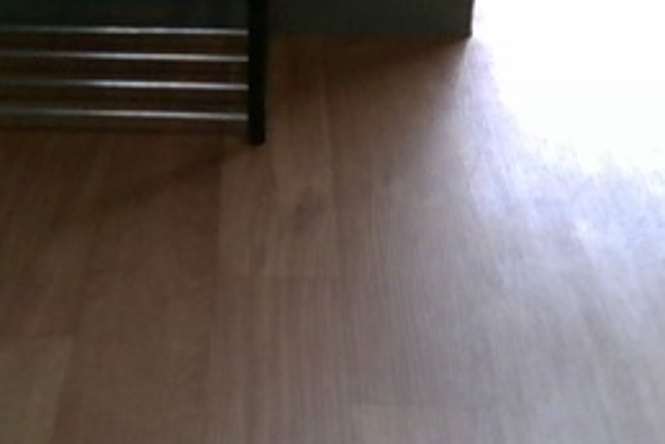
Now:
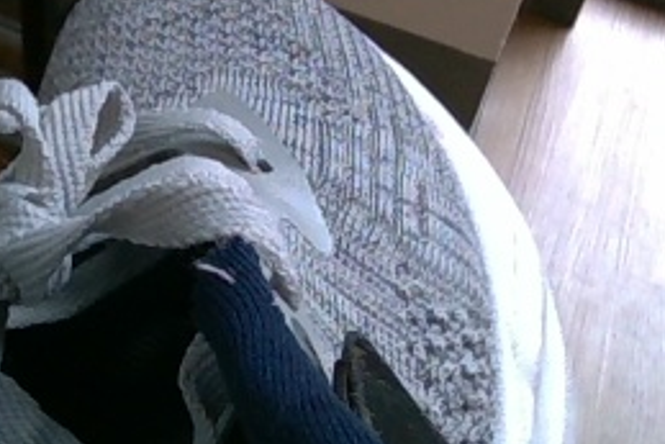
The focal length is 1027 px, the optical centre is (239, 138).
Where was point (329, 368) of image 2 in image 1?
on the gripper
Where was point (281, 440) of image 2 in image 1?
on the gripper
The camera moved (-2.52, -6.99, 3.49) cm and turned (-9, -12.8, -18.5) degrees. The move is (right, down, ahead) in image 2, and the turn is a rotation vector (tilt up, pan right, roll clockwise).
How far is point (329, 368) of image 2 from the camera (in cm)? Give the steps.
Same point in image 1: it moves with the camera, so can't triangulate
Depth ≈ 8.8 cm
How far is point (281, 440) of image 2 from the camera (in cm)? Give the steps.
Same point in image 1: it moves with the camera, so can't triangulate
Depth ≈ 7.1 cm
